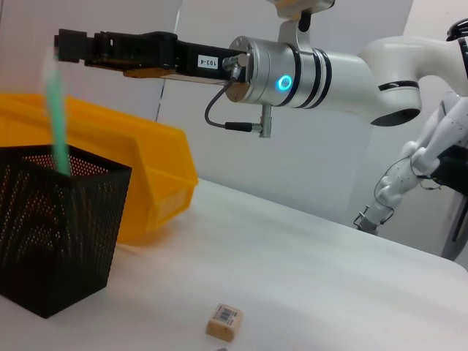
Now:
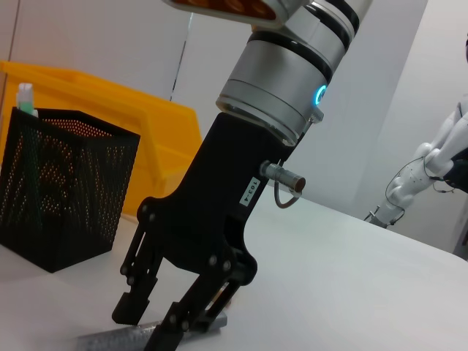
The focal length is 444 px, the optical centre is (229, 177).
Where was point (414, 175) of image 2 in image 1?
[402, 174]
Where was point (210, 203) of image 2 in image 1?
moved
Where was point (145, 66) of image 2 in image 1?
[130, 85]
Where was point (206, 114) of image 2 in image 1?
[194, 129]
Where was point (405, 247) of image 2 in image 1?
[401, 255]
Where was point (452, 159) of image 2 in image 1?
[438, 157]
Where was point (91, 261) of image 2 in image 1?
[87, 300]
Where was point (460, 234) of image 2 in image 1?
[449, 230]
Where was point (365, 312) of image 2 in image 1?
[369, 332]
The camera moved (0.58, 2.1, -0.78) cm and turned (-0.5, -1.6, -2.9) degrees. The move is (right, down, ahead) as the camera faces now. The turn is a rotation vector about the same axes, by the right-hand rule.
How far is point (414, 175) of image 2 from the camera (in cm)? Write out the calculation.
Same point in image 1: (402, 174)
Lens distortion: small
Corrected for the turn = (402, 174) rotated by (0.5, 1.6, 2.9) degrees = (416, 179)
Shift in y = 179 − 175 = 4 px, too small to triangulate
Depth by eye ≈ 191.4 cm
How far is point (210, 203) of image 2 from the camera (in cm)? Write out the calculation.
Same point in image 1: it moved, so can't triangulate
Depth by eye ≈ 25.2 cm
